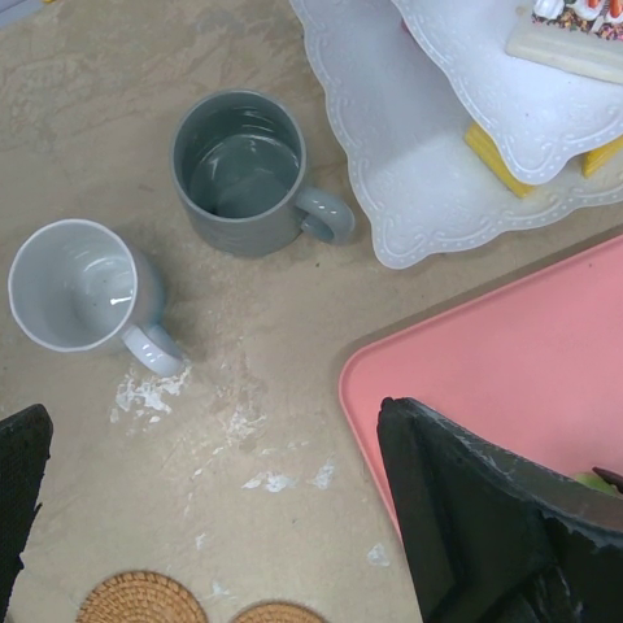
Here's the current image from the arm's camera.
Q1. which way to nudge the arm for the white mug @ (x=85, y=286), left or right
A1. For the white mug @ (x=85, y=286), it's left.

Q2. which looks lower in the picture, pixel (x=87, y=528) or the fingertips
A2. Pixel (x=87, y=528) is lower in the picture.

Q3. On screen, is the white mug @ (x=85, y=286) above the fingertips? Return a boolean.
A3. True.

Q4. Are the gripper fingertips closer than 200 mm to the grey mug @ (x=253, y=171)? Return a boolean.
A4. False

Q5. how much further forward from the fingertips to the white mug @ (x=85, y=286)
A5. The white mug @ (x=85, y=286) is 23.4 cm ahead.

